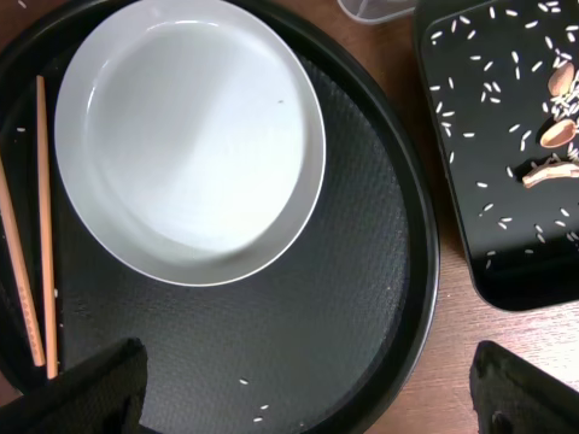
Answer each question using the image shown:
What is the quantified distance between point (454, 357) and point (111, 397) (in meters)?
0.255

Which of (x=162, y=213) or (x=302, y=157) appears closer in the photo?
(x=302, y=157)

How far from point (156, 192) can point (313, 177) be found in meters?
0.117

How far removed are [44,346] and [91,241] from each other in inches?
4.18

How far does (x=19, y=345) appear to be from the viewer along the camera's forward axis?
335 millimetres

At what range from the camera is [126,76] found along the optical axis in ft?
0.894

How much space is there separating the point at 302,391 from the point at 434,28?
26.8 cm

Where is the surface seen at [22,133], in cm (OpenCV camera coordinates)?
(-20.0, -6.3, 29.9)

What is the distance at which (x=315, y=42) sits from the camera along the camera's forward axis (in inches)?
9.13

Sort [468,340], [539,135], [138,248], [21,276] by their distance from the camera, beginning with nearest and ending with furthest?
[539,135] → [468,340] → [138,248] → [21,276]

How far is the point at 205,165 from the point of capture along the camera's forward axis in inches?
10.91

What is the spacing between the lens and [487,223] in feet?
0.817

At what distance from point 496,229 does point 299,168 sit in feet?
0.443

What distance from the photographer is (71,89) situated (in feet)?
0.876

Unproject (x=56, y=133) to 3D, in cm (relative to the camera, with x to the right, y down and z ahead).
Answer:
(-15.9, -5.7, 27.3)

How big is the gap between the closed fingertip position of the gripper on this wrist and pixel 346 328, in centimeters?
19.5

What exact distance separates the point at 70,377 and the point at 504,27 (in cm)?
26.8

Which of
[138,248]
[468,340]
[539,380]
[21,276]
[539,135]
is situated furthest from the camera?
[21,276]

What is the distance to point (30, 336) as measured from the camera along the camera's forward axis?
32.7cm

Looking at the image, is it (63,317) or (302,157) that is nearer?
(302,157)

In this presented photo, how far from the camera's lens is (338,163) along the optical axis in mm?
260

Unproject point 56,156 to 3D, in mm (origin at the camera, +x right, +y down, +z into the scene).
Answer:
(-174, -46, 299)

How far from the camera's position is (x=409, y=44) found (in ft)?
0.789

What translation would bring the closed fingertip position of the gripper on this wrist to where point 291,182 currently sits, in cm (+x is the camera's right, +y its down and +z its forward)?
(-0.3, -5.8, 17.2)

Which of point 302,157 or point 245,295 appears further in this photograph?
point 245,295

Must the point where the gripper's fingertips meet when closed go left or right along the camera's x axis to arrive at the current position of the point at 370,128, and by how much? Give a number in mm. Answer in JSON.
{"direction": "right", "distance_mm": 49}

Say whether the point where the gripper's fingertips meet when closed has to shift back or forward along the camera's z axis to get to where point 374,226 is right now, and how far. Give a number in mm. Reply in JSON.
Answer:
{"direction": "forward", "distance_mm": 168}
